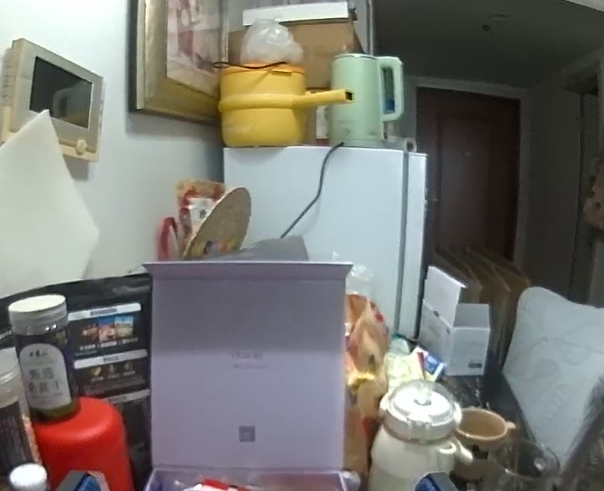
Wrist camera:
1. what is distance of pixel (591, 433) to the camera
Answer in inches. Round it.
22
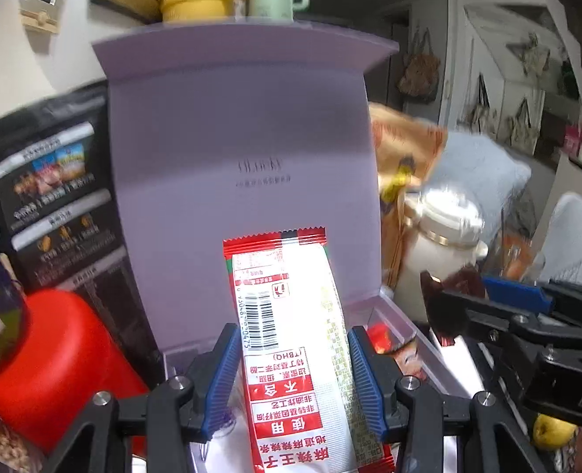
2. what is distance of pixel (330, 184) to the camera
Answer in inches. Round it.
9
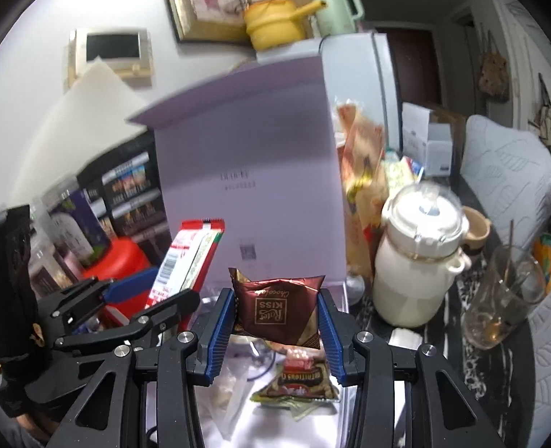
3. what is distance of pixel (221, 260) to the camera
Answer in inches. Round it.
11
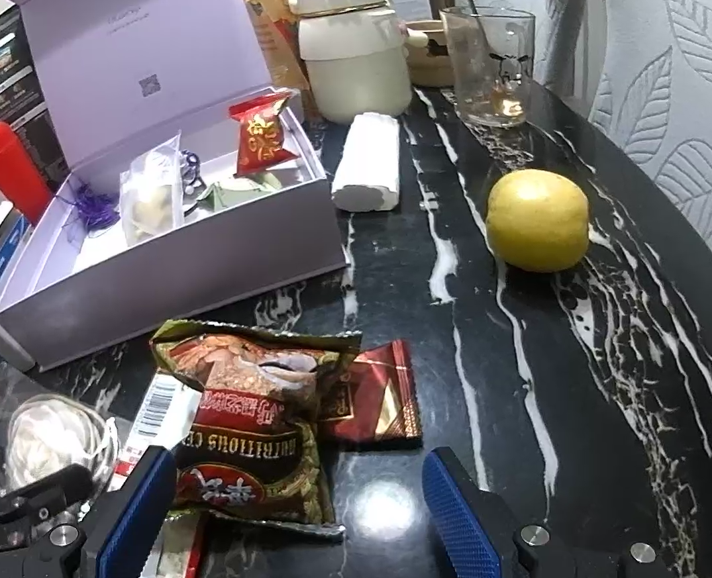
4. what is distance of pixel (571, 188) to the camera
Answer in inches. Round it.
7
